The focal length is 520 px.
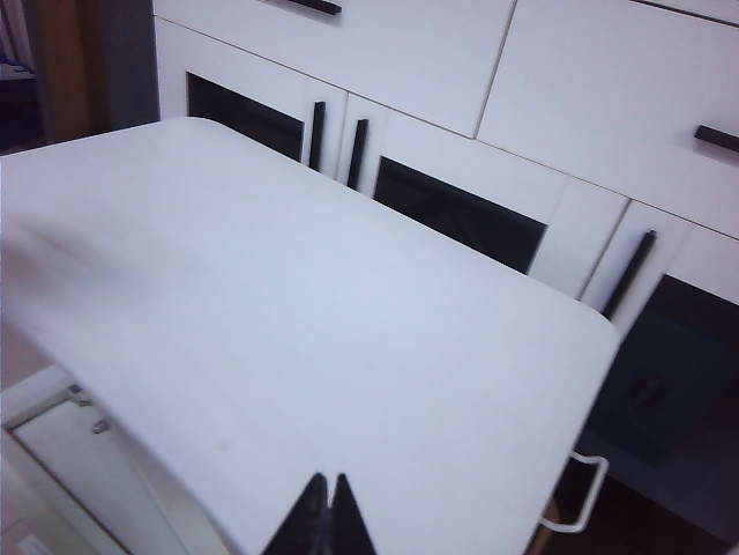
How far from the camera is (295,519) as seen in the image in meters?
0.081

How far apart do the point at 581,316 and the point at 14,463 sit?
59.1cm

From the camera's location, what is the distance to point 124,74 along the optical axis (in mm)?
1677

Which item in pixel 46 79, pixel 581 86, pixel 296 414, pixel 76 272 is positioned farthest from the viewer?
pixel 46 79

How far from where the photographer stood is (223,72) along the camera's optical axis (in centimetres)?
85.6

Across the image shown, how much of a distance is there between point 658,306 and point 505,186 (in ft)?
0.789

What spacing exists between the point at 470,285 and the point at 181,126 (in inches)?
20.43

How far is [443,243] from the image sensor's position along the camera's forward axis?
2.229 feet

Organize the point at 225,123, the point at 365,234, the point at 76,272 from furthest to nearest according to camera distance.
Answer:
the point at 225,123, the point at 365,234, the point at 76,272

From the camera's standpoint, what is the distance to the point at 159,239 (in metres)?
0.573

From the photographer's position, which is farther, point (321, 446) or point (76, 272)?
point (76, 272)

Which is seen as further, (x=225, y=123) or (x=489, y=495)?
(x=225, y=123)

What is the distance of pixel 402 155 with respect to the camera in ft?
2.440

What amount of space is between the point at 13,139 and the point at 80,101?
15.24 inches

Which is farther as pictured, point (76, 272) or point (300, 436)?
point (76, 272)

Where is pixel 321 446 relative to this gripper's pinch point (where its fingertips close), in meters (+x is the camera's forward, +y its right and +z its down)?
(0.304, -0.033, 0.093)

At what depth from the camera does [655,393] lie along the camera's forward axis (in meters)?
0.746

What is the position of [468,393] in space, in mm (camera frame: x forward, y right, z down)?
(472, 83, 106)

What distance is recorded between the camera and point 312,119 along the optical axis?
0.789 m

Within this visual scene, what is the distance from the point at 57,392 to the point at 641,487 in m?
0.797

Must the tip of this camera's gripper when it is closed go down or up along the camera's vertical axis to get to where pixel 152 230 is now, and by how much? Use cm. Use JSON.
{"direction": "up", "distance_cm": 8.7}

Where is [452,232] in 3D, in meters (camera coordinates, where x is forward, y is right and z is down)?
(0.754, 0.109, -0.062)

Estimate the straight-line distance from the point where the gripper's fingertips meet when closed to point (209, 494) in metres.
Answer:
0.299

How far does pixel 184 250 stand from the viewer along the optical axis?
56.5 cm

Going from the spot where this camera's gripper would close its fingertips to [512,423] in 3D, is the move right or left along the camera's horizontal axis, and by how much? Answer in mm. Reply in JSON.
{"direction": "right", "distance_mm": 126}

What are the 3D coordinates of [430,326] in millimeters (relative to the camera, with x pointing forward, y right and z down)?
(537, 55, 52)

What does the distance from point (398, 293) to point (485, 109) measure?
26.1 cm
